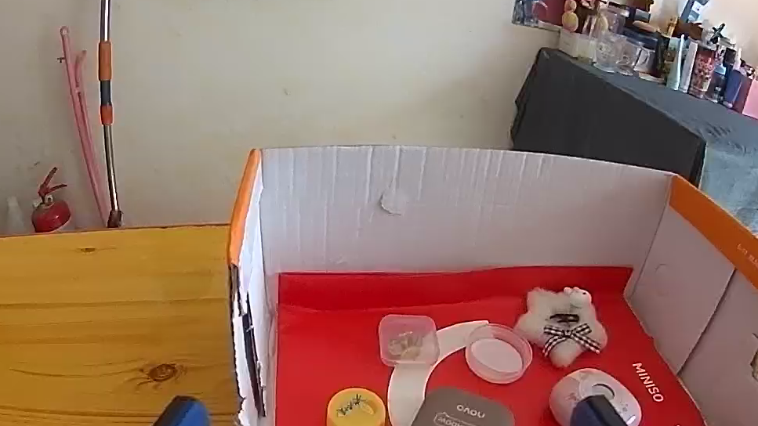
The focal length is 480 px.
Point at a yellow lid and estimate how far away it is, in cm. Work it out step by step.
Pixel: (357, 416)
Edge pixels: (325, 417), (386, 417)
Size in the image = 386 − 325 = 61 px
Physical size ≈ 2.9 cm
Distance from the camera = focal length × physical size / size in the image = 480 × 2.9 / 61 = 22.8 cm
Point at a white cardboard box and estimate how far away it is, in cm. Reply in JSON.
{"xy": [428, 211], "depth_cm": 28.4}
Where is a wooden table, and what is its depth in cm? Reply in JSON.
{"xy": [36, 321], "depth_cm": 26.9}
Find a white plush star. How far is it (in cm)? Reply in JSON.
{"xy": [561, 325], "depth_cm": 29.2}
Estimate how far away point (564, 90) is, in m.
1.084
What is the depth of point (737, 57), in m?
1.081
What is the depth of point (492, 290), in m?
0.317
